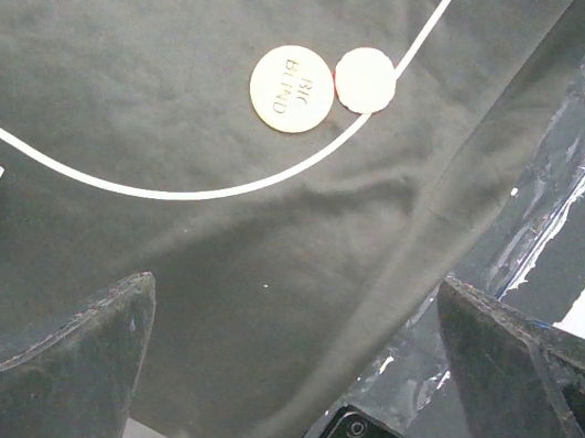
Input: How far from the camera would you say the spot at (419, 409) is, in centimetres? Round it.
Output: 34 cm
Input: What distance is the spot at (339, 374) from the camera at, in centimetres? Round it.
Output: 32 cm
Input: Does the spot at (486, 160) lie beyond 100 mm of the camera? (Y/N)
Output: Y
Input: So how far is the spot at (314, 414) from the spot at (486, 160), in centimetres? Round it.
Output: 21 cm
